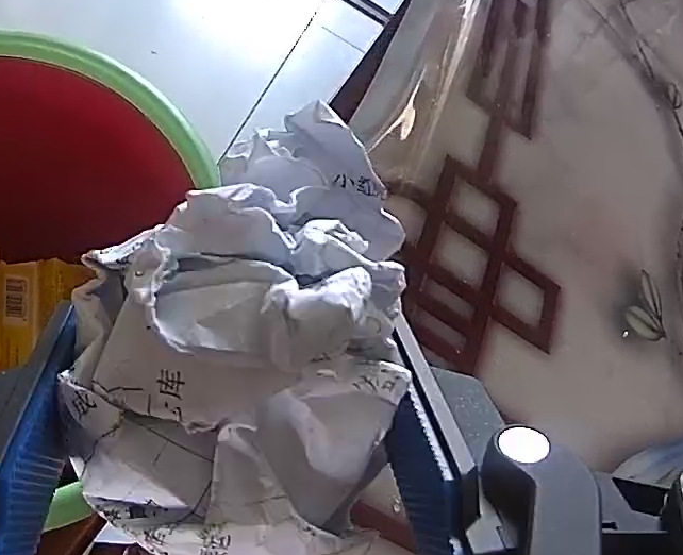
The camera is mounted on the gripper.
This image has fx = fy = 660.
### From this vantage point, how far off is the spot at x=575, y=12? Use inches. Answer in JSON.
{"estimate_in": 16.2}

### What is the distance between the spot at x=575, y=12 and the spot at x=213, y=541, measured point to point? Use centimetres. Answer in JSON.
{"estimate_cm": 43.2}

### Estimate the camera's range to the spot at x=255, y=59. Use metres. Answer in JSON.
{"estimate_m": 1.277}

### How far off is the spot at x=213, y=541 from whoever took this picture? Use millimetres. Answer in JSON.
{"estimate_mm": 85}

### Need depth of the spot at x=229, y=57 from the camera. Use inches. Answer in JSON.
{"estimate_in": 49.2}

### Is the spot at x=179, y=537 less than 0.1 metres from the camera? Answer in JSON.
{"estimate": true}

